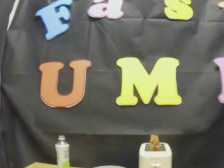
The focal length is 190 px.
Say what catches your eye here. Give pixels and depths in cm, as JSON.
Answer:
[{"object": "white toaster", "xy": [156, 166], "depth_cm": 60.0}, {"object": "taller bottle", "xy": [61, 157], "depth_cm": 70.9}]

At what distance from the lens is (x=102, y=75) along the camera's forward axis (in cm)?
102.5

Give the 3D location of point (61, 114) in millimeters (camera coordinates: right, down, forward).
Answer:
(-276, 181, 976)

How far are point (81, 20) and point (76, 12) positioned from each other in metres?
0.092

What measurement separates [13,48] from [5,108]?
426mm

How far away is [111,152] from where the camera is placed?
35.11 inches

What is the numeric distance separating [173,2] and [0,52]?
1142 millimetres

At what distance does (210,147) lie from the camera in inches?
33.03

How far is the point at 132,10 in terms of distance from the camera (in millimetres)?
1119

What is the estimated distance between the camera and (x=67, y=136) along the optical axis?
93.7 cm

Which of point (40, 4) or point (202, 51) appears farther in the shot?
point (40, 4)

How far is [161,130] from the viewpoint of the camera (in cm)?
89.3

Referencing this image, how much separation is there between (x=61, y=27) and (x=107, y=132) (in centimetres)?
80.4

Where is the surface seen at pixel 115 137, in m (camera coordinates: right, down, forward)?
(0.018, 0.305, 0.909)

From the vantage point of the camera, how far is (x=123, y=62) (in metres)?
1.035

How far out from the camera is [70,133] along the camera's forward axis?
93.9 cm

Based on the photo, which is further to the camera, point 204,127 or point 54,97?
point 54,97

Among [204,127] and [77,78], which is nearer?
[204,127]
